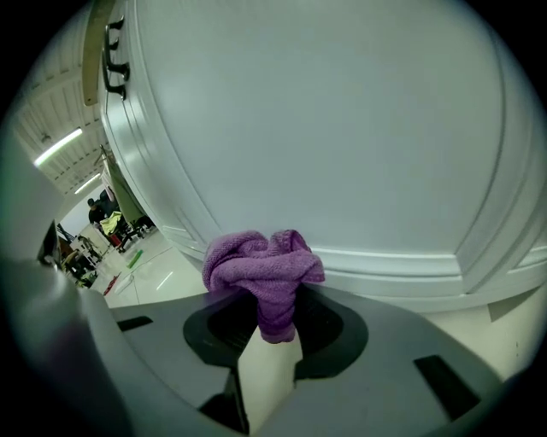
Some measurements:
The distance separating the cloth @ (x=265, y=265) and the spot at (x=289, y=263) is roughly 1.6 cm.
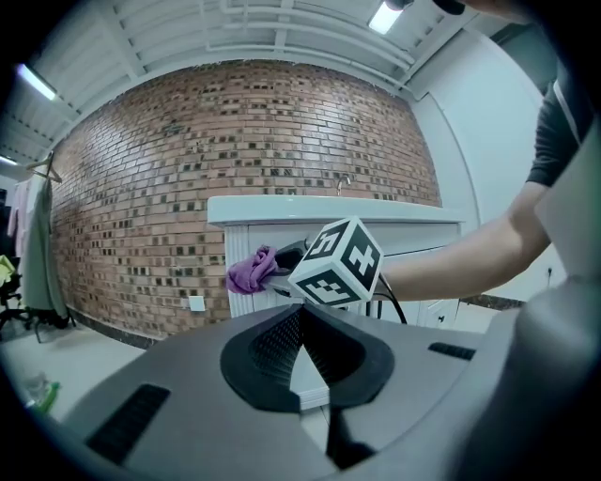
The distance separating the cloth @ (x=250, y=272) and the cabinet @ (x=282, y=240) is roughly 10.9 cm.
